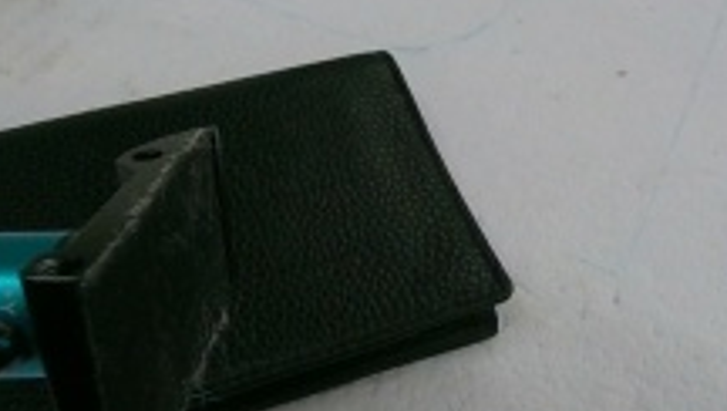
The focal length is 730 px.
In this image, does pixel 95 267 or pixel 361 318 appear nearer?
pixel 95 267

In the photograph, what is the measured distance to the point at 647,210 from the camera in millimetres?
196

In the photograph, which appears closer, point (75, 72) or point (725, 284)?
point (725, 284)

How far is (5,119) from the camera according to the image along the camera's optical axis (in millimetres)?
226

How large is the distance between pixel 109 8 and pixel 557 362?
19.2 centimetres

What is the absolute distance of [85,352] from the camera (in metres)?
0.07

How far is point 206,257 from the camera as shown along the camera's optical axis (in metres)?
0.10

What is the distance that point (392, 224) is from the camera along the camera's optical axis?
0.584ft

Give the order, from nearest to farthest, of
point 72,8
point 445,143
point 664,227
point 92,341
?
point 92,341 < point 664,227 < point 445,143 < point 72,8

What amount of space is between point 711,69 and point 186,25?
0.575ft

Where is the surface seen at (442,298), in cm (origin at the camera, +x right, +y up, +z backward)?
(1.8, -2.1, -16.3)

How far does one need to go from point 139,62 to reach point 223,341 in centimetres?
11.9

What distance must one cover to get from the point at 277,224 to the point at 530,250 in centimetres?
6.5

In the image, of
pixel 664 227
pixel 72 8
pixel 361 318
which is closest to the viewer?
pixel 361 318

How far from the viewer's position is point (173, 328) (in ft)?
0.29

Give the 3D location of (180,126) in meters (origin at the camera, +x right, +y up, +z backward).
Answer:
(-0.049, 0.021, -0.202)

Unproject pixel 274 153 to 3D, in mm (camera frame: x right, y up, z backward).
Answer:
(-23, 14, -194)

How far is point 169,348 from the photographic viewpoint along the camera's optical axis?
0.09 m

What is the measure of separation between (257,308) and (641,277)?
0.10 meters

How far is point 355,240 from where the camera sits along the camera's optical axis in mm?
176

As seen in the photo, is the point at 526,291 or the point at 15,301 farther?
the point at 526,291

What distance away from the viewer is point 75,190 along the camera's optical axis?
0.619 feet
